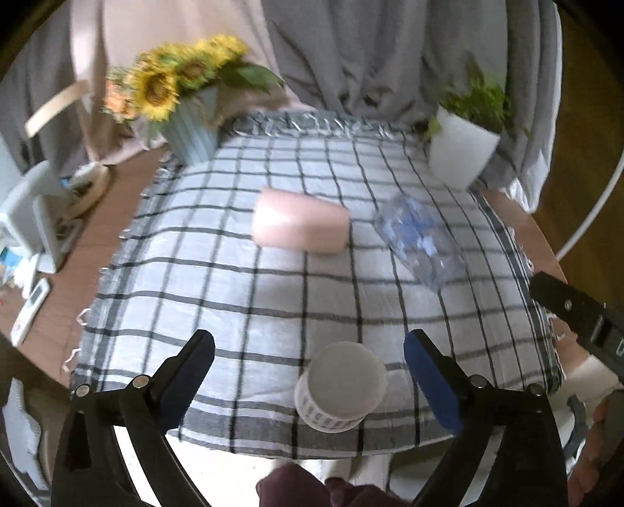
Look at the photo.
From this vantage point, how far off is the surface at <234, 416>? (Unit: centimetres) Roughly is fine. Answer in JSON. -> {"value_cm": 19}
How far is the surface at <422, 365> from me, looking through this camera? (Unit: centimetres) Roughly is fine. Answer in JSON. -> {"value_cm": 9}
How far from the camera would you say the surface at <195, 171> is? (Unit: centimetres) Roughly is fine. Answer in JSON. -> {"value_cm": 42}
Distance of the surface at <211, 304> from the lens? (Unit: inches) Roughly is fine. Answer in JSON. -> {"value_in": 10}
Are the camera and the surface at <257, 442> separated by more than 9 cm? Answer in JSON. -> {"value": true}
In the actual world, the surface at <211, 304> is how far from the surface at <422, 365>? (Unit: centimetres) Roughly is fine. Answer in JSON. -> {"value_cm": 23}
